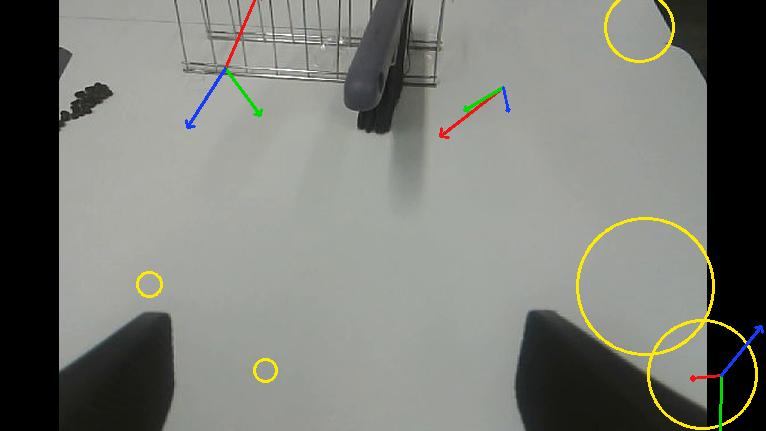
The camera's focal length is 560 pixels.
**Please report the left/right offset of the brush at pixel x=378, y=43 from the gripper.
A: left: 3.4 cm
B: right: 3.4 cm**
B

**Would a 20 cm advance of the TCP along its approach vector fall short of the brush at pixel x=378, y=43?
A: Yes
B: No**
A

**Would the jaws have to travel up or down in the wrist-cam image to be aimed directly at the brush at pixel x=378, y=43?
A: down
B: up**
B

